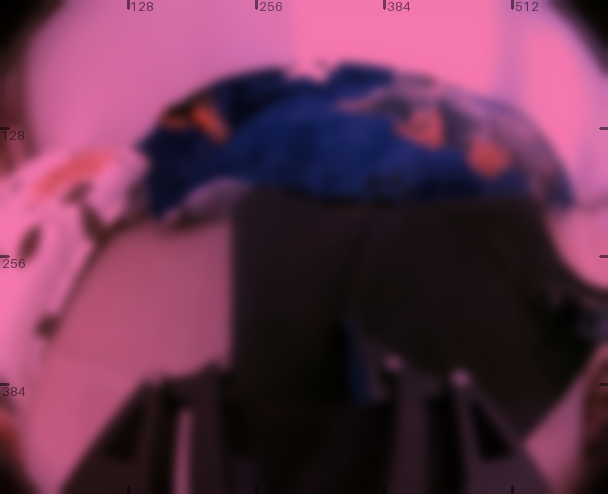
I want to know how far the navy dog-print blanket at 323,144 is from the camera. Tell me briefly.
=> Its depth is about 199 mm.
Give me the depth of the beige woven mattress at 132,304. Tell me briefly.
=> It's 159 mm away.
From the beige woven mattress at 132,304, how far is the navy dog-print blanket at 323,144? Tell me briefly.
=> About 225 mm, straight-line.
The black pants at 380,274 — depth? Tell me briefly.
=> About 159 mm from the camera.
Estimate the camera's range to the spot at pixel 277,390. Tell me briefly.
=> Roughly 89 mm.
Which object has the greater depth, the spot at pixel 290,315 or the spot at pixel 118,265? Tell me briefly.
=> The farther one is the spot at pixel 118,265.
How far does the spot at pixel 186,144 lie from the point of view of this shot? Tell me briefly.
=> 217 mm from the camera.
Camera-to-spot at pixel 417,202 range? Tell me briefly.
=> I'd say 233 mm.
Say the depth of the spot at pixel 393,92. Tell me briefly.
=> Around 226 mm.
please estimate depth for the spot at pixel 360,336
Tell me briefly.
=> The camera is 101 mm from the spot at pixel 360,336.
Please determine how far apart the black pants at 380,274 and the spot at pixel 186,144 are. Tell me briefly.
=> My estimate is 239 mm.
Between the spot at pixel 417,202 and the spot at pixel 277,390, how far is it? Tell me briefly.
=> 232 mm or so.
